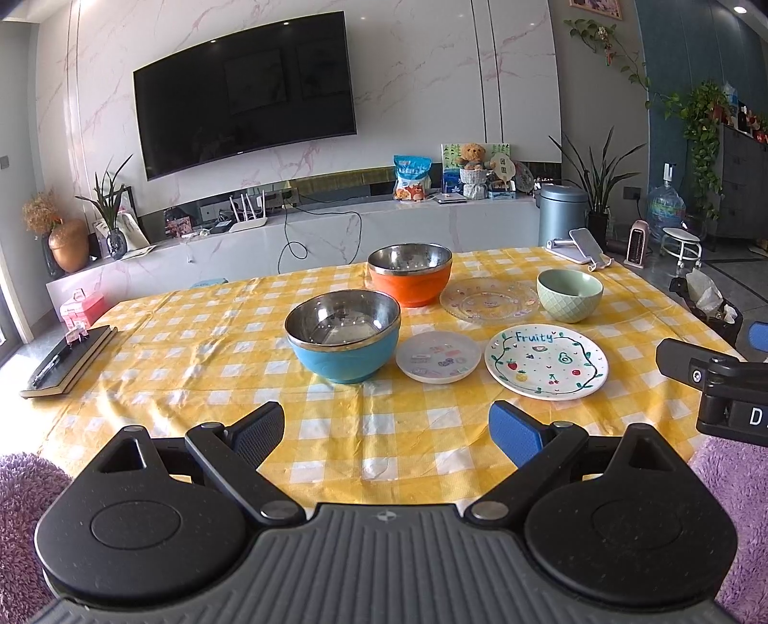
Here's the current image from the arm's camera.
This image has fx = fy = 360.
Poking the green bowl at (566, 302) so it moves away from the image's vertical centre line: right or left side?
left
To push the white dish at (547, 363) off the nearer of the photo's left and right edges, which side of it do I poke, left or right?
left
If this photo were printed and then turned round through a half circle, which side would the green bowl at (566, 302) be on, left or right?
left
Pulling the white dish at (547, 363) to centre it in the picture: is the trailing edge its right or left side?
right
